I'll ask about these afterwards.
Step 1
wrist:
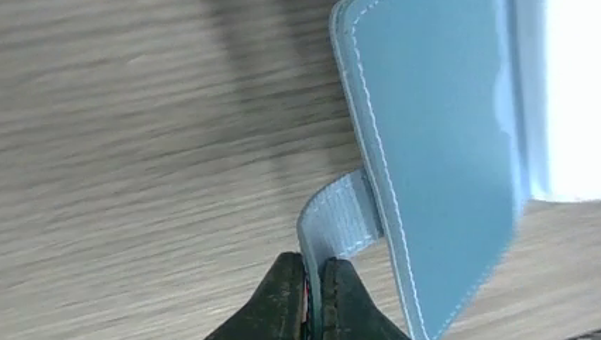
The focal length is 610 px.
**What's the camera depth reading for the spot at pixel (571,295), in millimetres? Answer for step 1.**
251 millimetres.

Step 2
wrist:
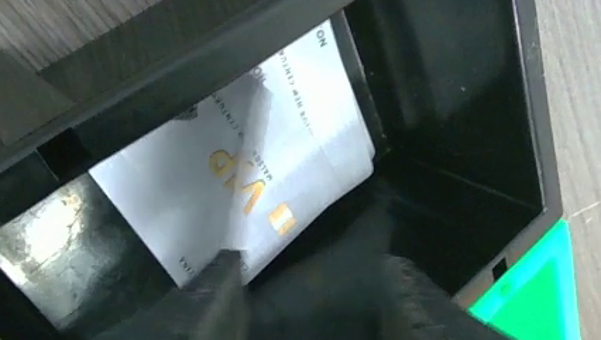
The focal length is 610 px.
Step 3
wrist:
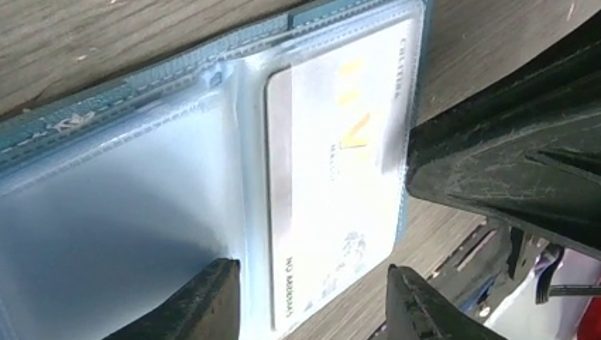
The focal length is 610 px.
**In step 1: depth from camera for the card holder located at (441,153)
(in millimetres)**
151 millimetres.

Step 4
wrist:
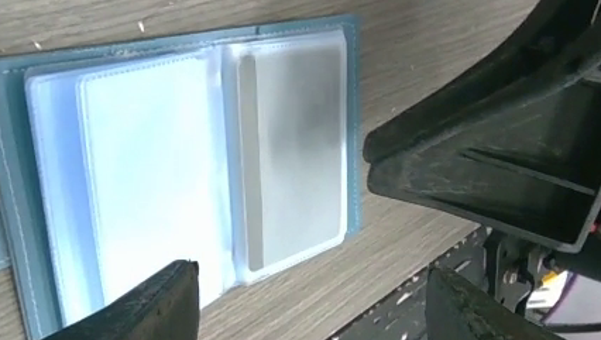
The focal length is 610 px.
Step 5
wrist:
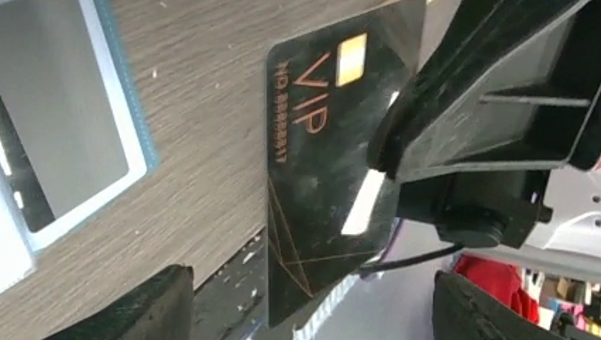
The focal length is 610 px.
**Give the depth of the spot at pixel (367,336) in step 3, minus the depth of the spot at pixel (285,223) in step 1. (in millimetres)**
71 millimetres.

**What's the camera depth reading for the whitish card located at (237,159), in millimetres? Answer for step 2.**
202 millimetres.

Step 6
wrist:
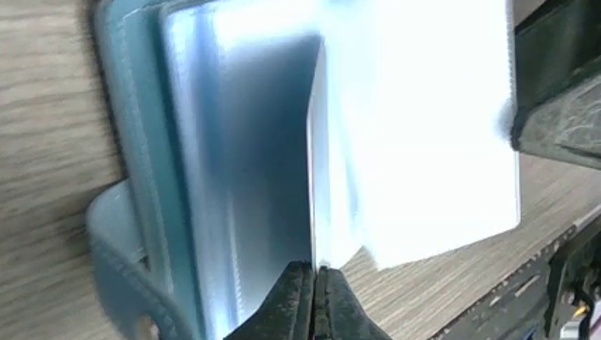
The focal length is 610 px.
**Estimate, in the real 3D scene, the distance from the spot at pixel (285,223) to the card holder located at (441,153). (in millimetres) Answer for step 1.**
62 millimetres.

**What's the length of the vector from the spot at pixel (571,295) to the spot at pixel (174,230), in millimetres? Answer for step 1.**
170 millimetres.

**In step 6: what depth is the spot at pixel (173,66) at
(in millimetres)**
134 millimetres.

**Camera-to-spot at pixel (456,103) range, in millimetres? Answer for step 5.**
170 millimetres.

